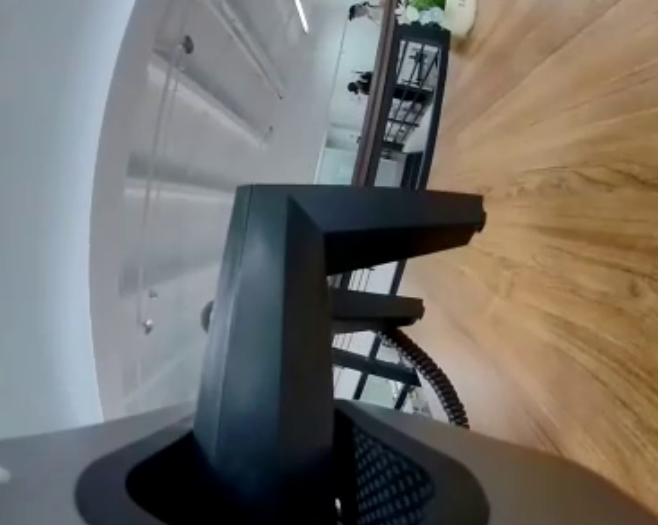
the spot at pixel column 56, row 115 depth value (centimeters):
94
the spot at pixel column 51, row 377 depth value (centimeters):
121
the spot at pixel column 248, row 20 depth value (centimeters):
397
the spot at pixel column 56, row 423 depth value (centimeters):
128
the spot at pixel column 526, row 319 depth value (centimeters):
27
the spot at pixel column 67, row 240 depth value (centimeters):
105
